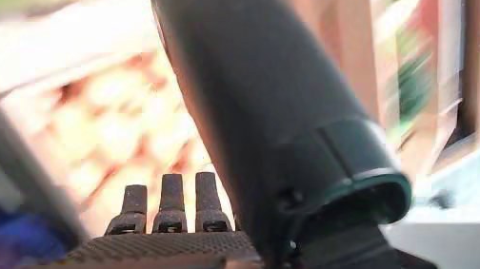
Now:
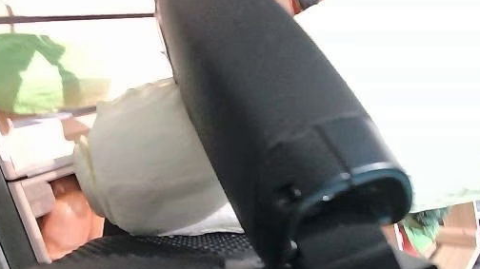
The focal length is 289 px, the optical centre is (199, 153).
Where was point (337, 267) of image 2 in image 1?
on the gripper
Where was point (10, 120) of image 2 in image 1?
out of view
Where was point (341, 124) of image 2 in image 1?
on the gripper
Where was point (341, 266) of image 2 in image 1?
on the gripper
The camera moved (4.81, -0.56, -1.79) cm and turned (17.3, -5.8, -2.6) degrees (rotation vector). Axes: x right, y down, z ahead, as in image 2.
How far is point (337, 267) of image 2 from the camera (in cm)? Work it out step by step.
Same point in image 1: it moves with the camera, so can't triangulate
Depth ≈ 5.6 cm
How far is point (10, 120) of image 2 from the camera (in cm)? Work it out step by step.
Same point in image 1: out of view, so can't triangulate
Depth ≈ 41.4 cm
